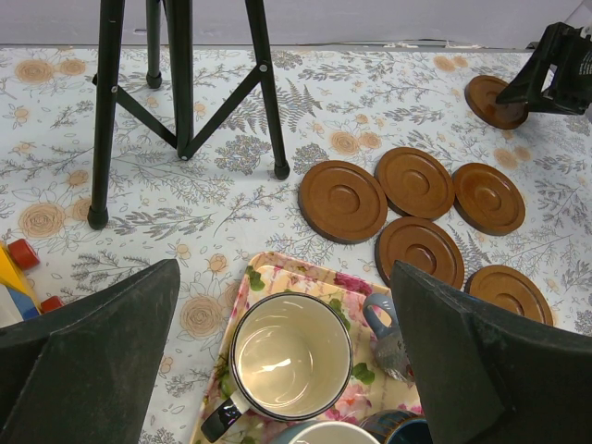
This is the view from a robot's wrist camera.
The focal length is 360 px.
The spot at pixel (x=413, y=66) has a depth from the camera of 60.0 cm.
Looking at the spot at pixel (x=34, y=138) and the spot at pixel (x=399, y=421), the camera sits closer to the spot at pixel (x=399, y=421).
In this image, the depth of the spot at pixel (x=361, y=51) is roughly 58.7 cm.
Along the camera's viewing axis, the spot at pixel (x=482, y=181) is 50.2 cm out.
Of the spot at pixel (x=473, y=141) and the spot at pixel (x=483, y=47), the one in front from the camera's view is the spot at pixel (x=473, y=141).
The estimated distance from the spot at pixel (x=34, y=138) to the spot at pixel (x=399, y=421) is 45.0 cm.
The spot at pixel (x=361, y=51) and the spot at pixel (x=483, y=47) sit about 29.6 cm from each other.
